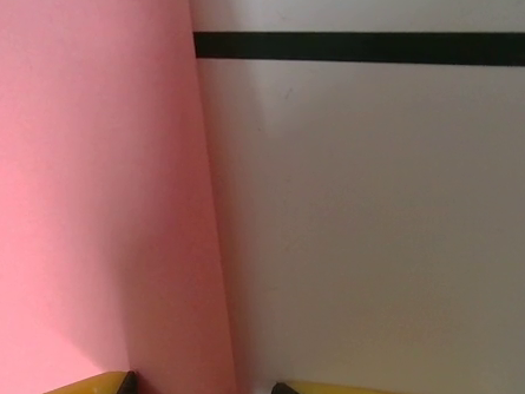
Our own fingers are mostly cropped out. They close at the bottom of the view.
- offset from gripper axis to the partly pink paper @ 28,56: left by 32 mm and up by 62 mm
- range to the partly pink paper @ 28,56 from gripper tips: 72 mm
